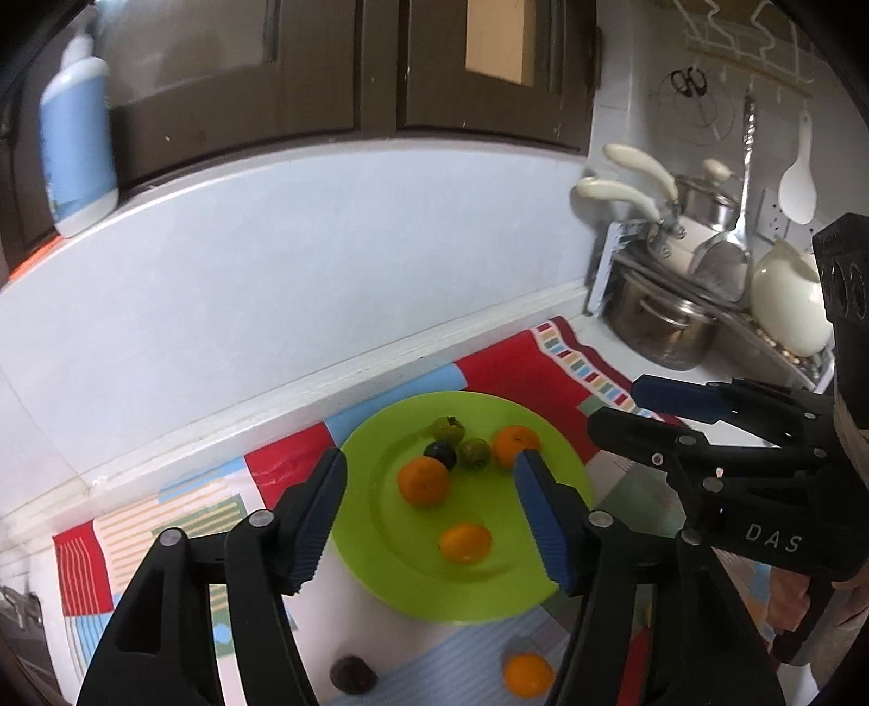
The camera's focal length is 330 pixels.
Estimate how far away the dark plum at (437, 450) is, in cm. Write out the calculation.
Actual span ≈ 2.8 cm
Edge pixels: (428, 444), (456, 461)
Span in the image = √((456 − 428)² + (461 − 444)²) = 33 px
Depth = focal length × actual span / span in the image = 330 × 2.8 / 33 = 28.0 cm
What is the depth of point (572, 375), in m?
0.390
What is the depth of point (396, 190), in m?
0.238
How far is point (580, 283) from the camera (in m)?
0.490
